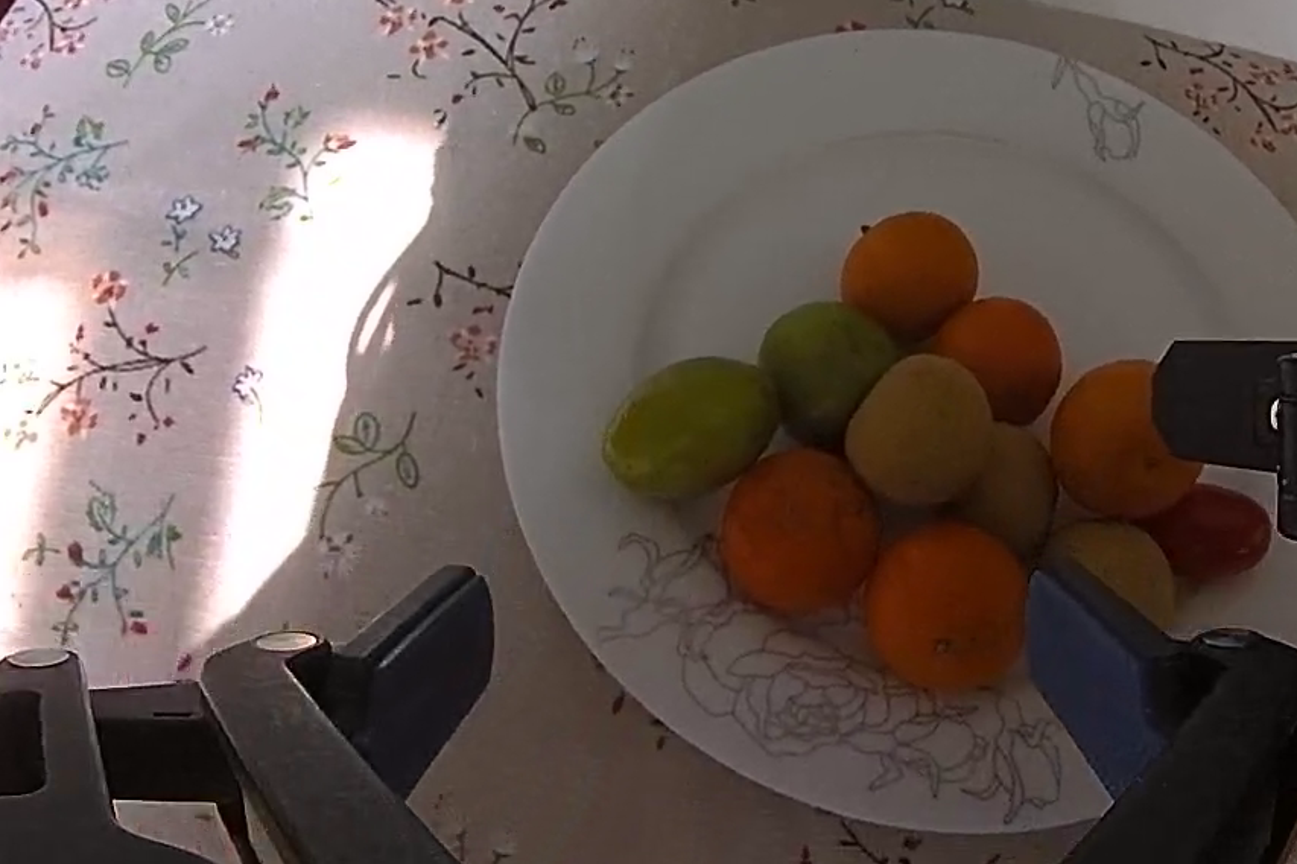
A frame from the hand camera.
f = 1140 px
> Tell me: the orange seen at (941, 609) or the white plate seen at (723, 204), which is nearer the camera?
Looks like the orange.
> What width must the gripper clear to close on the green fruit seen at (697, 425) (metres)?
0.026 m, roughly.
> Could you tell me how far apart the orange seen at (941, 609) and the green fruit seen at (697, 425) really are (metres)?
My estimate is 0.059 m.
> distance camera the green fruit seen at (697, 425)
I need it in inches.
Its depth is about 8.7 in.
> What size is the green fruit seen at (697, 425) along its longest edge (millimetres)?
Around 36 mm long.
